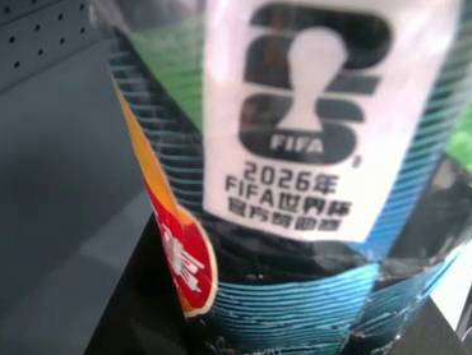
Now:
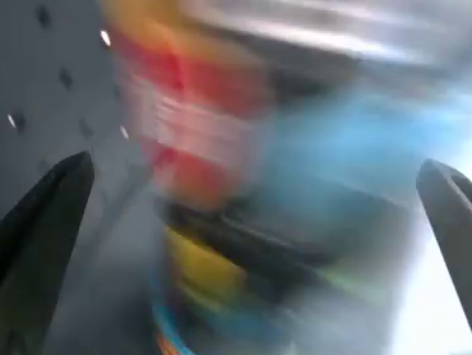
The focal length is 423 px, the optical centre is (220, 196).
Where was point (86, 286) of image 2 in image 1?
[12, 92]
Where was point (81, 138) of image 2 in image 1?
[27, 3]
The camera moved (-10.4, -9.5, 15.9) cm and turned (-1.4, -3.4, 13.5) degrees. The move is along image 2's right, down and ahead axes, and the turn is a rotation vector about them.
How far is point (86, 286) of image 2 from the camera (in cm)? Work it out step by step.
Same point in image 1: (12, 92)
Lens distortion: small
With the camera's turn undone = (12, 92) rotated by (1.4, 3.4, -13.5) degrees = (22, 132)
Shift in y = 132 - 286 = -154 px
Pixels from centre = 132 - 196 = -64 px
Depth = (focal length * move down - pixels from centre * move ahead) / shift = (423 * (-9.5) - (-64) * 15.9) / (-154) = (-4018.5 - (-1017.6)) / (-154) = -3000.9 / (-154) = 19.5 cm
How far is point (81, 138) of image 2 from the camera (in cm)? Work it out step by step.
Same point in image 1: (27, 3)
Lens distortion: small
With the camera's turn undone = (27, 3) rotated by (1.4, 3.4, -13.5) degrees = (15, 43)
Shift in y = 43 - 138 = -95 px
Pixels from centre = 43 - 196 = -153 px
Depth = (focal length * move down - pixels from centre * move ahead) / shift = (423 * (-9.5) - (-153) * 15.9) / (-95) = (-4018.5 - (-2432.7)) / (-95) = -1585.8 / (-95) = 16.7 cm
